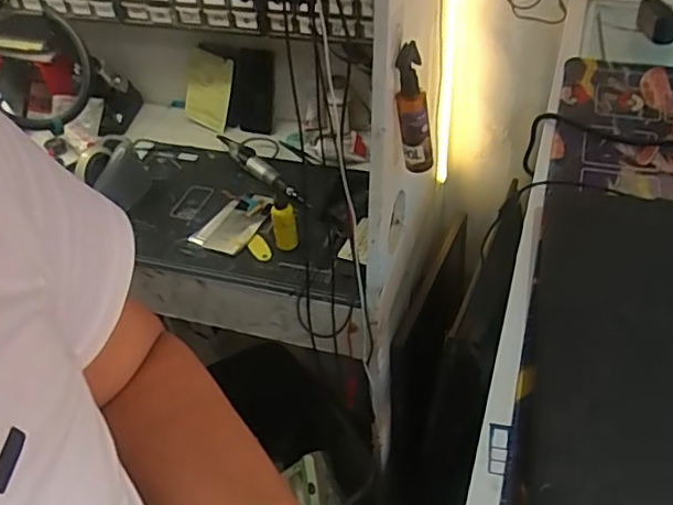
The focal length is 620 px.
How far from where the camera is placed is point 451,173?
1.281 m

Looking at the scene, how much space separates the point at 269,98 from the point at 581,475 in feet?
3.425

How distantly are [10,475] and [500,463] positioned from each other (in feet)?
1.057

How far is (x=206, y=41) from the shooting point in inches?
49.64

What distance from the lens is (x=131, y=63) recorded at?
4.545 feet

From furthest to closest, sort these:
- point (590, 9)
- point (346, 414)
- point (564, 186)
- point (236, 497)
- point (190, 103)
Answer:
1. point (190, 103)
2. point (346, 414)
3. point (590, 9)
4. point (564, 186)
5. point (236, 497)

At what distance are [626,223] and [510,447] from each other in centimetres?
24.5

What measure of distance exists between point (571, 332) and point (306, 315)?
508 millimetres

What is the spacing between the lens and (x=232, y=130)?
1.292m

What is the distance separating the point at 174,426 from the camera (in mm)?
354

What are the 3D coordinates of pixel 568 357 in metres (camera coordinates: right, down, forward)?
(0.180, 0.081, 0.467)

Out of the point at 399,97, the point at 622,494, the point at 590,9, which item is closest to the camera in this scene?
the point at 622,494

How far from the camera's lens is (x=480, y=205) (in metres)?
1.276

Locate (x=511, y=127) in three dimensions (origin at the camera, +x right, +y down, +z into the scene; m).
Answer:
(0.354, -0.251, 1.241)

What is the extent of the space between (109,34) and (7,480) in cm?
135.7

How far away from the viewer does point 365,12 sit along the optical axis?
995 mm

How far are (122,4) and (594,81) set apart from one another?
33.21 inches

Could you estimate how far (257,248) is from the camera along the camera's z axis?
1015 millimetres

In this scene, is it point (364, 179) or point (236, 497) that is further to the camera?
point (364, 179)

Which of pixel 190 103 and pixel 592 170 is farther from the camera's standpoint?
pixel 190 103

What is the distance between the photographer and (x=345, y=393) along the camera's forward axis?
1.073 metres

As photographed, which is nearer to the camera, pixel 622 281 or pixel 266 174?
pixel 622 281

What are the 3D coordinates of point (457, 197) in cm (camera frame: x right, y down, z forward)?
(25.6, -11.4, 129.5)
